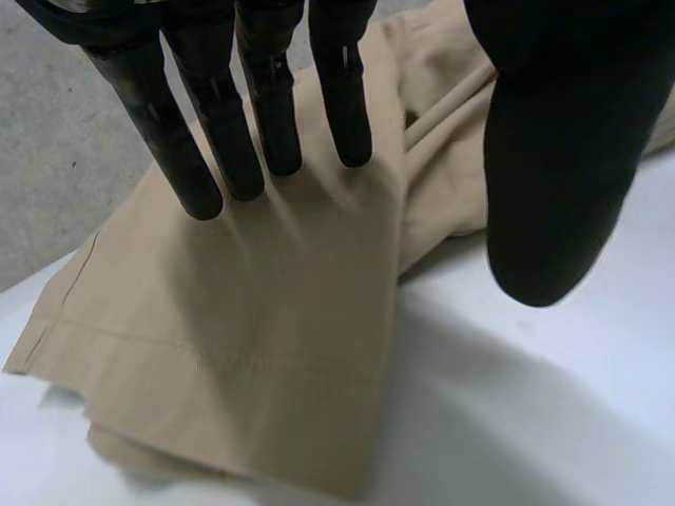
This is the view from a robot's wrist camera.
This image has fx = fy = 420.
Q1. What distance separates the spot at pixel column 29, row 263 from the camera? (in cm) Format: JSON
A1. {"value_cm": 57.7}

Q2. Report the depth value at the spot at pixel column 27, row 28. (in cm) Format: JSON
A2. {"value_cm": 51.4}

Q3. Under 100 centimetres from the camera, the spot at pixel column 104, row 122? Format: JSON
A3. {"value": true}

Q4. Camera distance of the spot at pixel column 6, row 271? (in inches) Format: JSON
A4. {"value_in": 22.4}

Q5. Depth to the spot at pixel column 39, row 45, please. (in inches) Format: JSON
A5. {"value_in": 20.6}

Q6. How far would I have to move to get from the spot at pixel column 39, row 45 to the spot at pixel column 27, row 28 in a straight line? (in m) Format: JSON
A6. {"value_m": 0.020}

